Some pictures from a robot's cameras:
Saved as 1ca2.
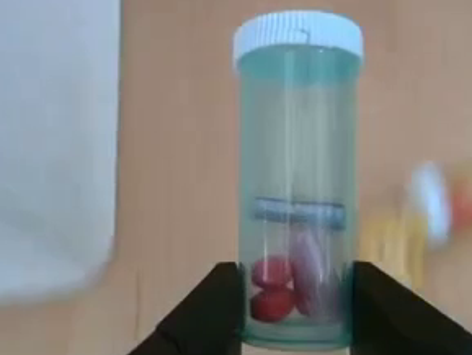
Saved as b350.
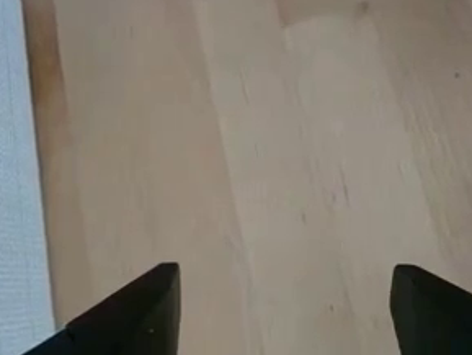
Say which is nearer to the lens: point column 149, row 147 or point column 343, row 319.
point column 343, row 319
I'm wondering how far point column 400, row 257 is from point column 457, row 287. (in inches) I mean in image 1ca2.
0.9
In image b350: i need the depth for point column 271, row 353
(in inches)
10.6
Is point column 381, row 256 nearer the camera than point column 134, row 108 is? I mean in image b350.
Yes.
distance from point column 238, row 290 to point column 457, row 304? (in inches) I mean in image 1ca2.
5.6
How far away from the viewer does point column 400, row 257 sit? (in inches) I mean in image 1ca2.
8.4
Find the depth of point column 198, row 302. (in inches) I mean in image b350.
11.3
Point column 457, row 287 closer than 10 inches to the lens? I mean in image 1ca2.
Yes.
